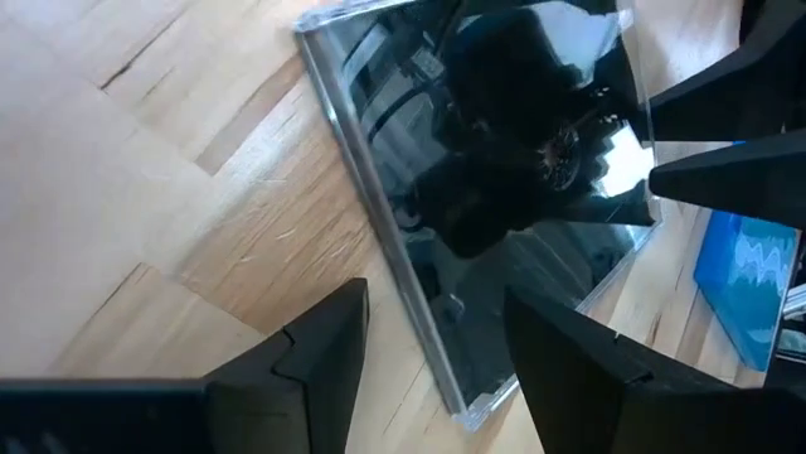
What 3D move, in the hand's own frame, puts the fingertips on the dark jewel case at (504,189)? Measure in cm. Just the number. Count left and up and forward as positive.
(-2.2, 2.2, 3.4)
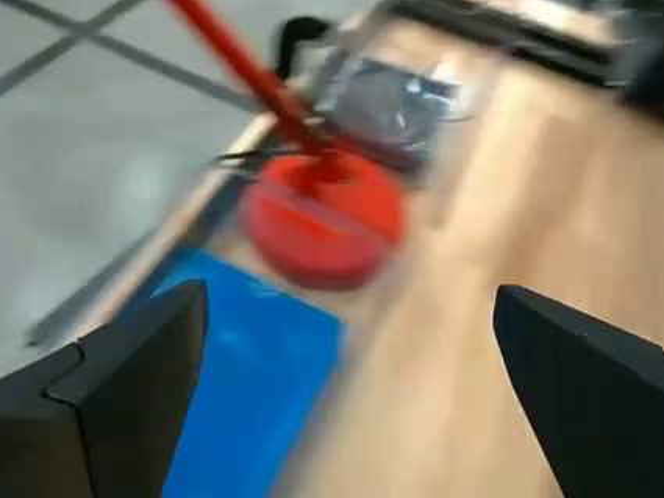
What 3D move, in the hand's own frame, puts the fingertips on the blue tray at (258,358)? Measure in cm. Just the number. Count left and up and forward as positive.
(5.4, -16.8, 22.3)
